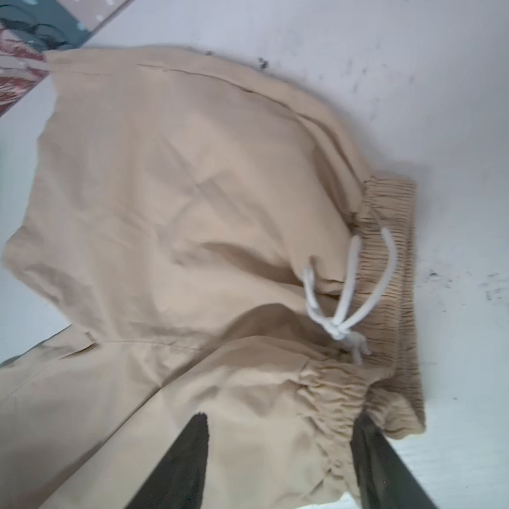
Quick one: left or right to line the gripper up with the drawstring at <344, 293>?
right
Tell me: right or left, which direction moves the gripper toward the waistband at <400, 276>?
right
